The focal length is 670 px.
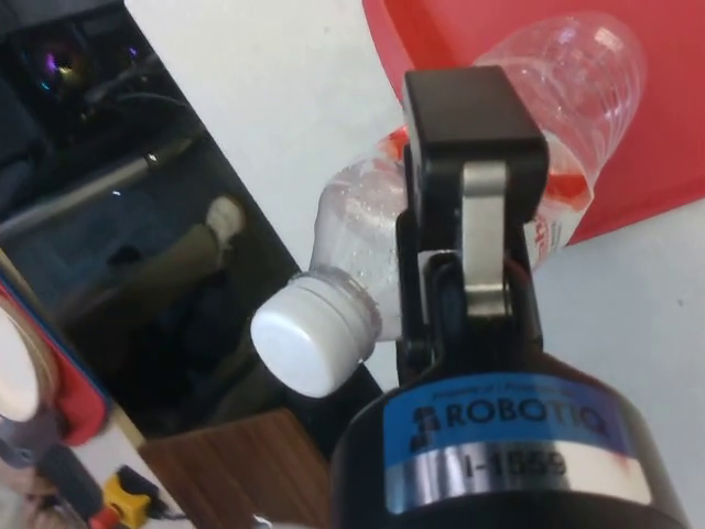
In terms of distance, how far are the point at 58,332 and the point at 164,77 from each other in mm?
677

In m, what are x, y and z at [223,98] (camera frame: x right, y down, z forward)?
(-0.111, -0.150, 0.567)

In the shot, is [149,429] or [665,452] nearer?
[665,452]

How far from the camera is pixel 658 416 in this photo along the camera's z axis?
505 millimetres

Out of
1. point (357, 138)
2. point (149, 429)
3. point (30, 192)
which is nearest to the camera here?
point (357, 138)

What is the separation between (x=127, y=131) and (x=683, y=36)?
1.273 m

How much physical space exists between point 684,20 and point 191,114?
1.396 metres

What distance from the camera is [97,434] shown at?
117.9cm

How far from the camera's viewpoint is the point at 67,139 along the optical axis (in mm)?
1284

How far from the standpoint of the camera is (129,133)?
4.819 feet

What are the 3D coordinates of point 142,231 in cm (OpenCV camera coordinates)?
(-65.2, -13.6, 206.6)

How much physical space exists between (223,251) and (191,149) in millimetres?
281

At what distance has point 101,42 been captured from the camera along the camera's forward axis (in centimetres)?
139.9

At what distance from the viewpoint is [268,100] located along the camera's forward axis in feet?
1.786

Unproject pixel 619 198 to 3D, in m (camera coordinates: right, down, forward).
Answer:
(0.170, -0.050, 0.434)

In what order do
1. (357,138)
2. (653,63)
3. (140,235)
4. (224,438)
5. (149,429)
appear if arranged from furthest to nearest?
(140,235)
(149,429)
(224,438)
(357,138)
(653,63)

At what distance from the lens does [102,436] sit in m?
1.175

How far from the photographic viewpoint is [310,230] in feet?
1.940

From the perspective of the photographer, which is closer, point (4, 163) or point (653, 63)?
point (653, 63)

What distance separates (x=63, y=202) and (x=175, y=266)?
0.329 metres

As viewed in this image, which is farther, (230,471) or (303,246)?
(230,471)

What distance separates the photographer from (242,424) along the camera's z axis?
875 mm

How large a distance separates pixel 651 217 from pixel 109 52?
50.06 inches
